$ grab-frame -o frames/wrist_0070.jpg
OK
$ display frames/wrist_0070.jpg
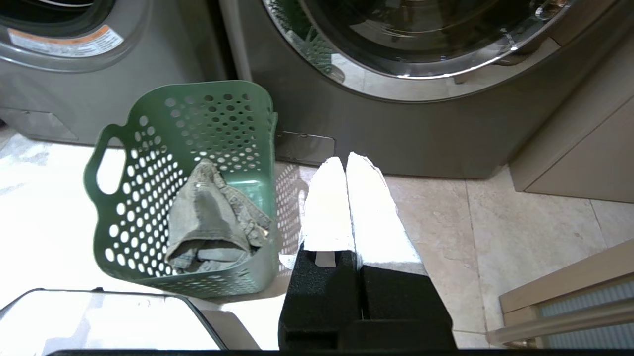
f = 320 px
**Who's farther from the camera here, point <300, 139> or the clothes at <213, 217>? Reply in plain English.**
Point <300, 139> is deeper.

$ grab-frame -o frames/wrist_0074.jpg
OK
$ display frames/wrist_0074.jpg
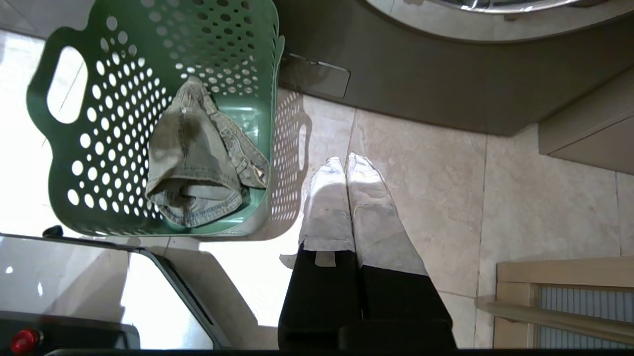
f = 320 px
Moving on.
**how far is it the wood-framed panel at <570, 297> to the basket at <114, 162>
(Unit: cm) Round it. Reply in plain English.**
Close to 75 cm.

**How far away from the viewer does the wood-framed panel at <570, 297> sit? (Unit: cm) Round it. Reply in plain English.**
I'd say 50 cm.

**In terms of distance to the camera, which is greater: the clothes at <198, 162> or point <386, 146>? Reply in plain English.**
That would be point <386, 146>.

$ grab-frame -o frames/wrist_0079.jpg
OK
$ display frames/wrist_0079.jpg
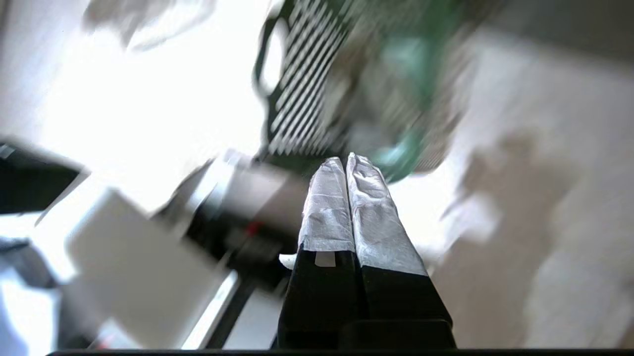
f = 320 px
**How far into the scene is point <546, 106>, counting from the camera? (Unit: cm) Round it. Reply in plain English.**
Maybe 65 cm.

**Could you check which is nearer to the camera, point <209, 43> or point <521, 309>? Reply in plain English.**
It looks like point <521, 309> is nearer.

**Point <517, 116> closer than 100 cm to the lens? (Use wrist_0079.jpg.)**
yep

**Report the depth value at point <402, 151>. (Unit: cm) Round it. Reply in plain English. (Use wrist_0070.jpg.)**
Around 78 cm.

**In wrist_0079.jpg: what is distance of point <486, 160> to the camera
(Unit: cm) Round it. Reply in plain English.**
70 cm or so.

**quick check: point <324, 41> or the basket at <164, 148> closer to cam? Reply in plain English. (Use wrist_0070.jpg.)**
Pretty sure it's point <324, 41>.

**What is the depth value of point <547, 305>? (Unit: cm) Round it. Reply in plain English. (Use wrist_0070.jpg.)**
Estimated at 56 cm.

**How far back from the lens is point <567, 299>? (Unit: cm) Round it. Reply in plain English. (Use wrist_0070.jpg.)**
Roughly 52 cm.

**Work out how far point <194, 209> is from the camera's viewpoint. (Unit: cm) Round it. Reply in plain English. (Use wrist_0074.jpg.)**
Maybe 63 cm.

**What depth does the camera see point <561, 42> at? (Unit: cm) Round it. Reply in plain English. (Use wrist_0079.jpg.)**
64 cm, roughly.

